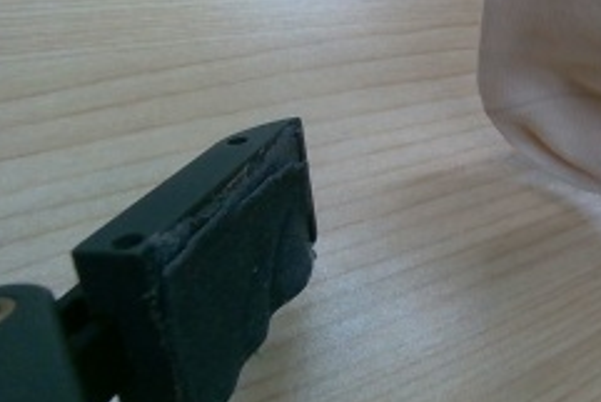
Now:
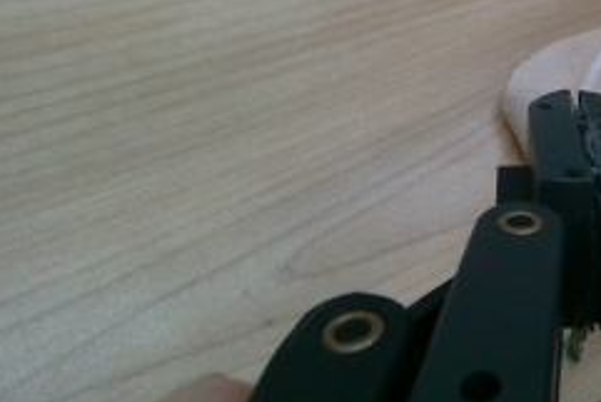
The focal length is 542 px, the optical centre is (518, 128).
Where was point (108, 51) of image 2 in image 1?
[384, 237]
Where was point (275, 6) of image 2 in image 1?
[526, 183]
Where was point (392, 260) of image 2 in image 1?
out of view
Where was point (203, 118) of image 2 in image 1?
[478, 322]
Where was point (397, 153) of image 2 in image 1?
out of view
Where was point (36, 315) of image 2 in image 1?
out of view
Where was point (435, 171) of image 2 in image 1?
out of view
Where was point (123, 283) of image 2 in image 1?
out of view
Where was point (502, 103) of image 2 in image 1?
out of view
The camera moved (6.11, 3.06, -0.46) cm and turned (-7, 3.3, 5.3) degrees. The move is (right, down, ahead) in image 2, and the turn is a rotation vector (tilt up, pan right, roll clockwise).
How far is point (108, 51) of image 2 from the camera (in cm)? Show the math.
Same point in image 1: (384, 237)
Lens distortion: small
Without the rotation = (384, 237) rotated by (7, -3.3, -5.3) degrees = (361, 184)
Shift in x = 361 − 108 = 253 px
Pixels from centre = 361 − 518 = -157 px
Depth = (focal length × move right − pixels from centre × move ahead) / shift = (542 × 6.11 − (-157) × (-0.46)) / 253 = (3311.62 − 72.22) / 253 = 3239.4 / 253 = 12.8 cm
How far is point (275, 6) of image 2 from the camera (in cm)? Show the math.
Same point in image 1: (526, 183)
Lens distortion: small
Without the rotation = (526, 183) rotated by (7, -3.3, -5.3) degrees = (497, 117)
Shift in x = 497 − 275 = 222 px
Pixels from centre = 497 − 518 = -21 px
Depth = (focal length × move right − pixels from centre × move ahead) / shift = (542 × 6.11 − (-21) × (-0.46)) / 222 = (3311.62 − 9.66) / 222 = 3301.96 / 222 = 14.9 cm
